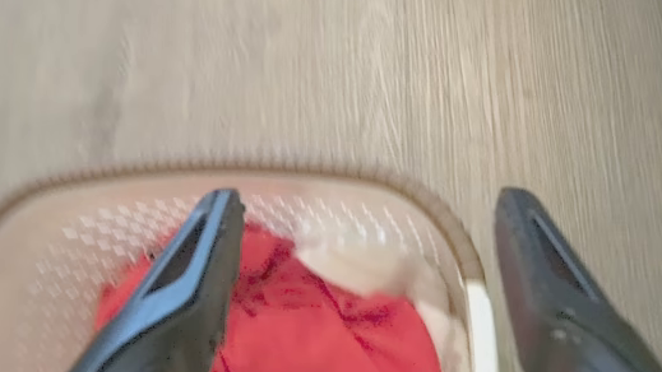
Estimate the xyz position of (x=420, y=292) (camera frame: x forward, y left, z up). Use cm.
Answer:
(38.3, -5.4, -6.3)

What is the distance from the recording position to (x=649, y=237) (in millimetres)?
407

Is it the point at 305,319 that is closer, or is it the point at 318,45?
the point at 305,319

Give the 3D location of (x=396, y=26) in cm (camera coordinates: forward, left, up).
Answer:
(48.4, -5.2, 12.7)

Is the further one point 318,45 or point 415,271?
point 318,45

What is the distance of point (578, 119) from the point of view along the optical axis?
16.98 inches

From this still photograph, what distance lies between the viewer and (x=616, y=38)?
0.43 meters

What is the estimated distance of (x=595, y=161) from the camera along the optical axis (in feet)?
1.39

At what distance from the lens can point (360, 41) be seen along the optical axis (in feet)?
1.61

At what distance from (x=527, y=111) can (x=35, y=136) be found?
42.7 centimetres

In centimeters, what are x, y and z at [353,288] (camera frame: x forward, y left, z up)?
(39.9, -1.5, -6.2)

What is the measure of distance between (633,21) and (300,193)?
27.5 cm

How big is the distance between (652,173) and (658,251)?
2.01 inches

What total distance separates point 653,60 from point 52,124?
0.50 m

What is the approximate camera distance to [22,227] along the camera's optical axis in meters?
0.38

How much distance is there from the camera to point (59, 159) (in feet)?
1.83

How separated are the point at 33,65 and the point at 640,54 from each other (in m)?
0.53

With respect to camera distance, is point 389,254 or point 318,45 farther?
point 318,45

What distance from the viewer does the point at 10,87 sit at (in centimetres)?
59.5

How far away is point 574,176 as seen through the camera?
1.398 feet

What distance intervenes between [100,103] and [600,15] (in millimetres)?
422
